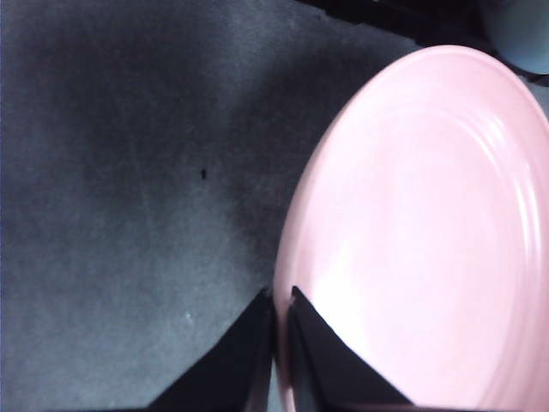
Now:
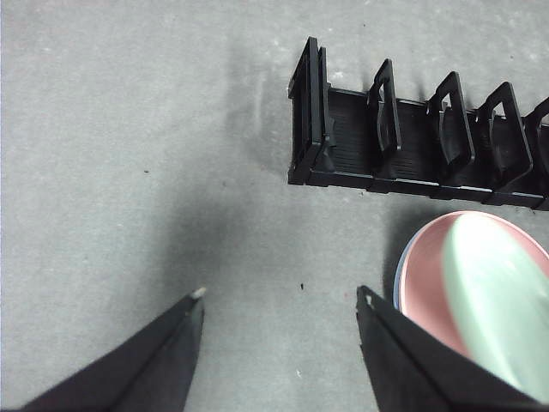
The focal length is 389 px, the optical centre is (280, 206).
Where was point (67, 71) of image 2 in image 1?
out of view
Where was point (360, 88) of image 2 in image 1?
out of view
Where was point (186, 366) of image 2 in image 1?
on the gripper
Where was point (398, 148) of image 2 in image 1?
out of view
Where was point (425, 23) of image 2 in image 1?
out of view
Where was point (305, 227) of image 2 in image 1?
[216, 67]
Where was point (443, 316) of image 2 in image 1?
hidden
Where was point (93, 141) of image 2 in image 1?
out of view
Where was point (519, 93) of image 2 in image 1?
out of view
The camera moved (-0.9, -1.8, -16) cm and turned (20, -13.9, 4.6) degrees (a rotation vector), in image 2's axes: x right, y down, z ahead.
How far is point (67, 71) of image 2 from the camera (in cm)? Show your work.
Match in image 1: out of view, so can't triangulate
Depth ≈ 38.4 cm
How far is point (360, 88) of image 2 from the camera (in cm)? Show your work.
Match in image 1: out of view, so can't triangulate
Depth ≈ 46.2 cm
